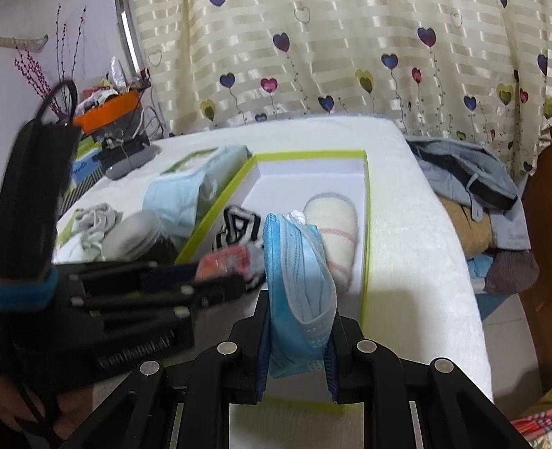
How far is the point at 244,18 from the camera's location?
1.818 feet

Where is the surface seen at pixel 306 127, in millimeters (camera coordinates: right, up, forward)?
(60, 200, 497)

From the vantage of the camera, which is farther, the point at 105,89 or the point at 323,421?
the point at 105,89

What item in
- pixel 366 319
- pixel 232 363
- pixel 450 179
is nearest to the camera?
pixel 232 363

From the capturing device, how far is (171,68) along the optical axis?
0.608 m

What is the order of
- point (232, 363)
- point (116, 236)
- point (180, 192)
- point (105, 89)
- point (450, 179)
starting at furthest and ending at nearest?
point (105, 89), point (450, 179), point (180, 192), point (116, 236), point (232, 363)

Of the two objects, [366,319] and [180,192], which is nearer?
[366,319]

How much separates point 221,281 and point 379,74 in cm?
69.6

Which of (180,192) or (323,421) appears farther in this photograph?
(180,192)

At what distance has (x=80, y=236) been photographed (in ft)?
0.902

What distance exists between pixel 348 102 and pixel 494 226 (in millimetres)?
513

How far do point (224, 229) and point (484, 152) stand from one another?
682 mm

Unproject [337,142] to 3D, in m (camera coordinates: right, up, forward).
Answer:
(0.102, 0.139, 0.409)

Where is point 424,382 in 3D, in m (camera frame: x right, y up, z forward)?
(0.046, -0.049, 0.059)

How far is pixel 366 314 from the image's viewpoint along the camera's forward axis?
0.168 metres

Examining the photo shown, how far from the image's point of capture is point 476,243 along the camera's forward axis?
0.451 meters

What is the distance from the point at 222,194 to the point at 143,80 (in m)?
0.864

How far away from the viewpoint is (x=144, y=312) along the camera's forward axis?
0.097 metres

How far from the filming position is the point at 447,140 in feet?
1.791

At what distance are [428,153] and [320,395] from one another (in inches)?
24.29

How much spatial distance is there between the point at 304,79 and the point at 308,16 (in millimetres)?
198

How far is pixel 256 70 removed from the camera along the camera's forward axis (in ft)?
2.138

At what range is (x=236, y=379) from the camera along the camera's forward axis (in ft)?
0.219
